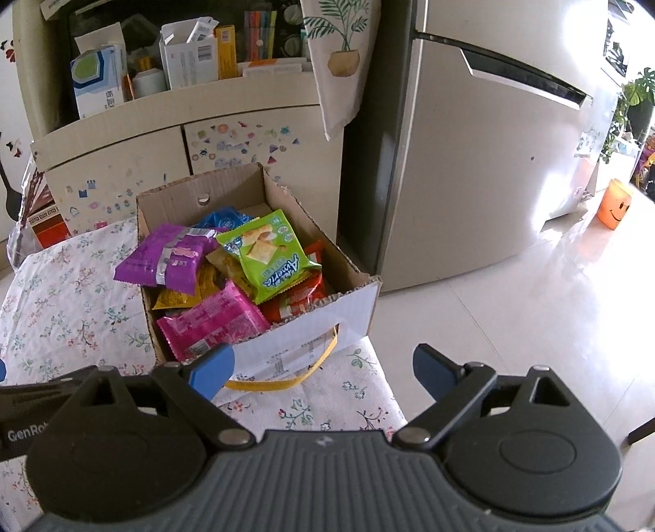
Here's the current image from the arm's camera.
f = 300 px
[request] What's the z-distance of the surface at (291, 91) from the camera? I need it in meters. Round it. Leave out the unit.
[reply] 0.41
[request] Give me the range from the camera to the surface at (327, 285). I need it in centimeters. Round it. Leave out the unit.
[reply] 33
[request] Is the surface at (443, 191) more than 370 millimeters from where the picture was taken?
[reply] yes
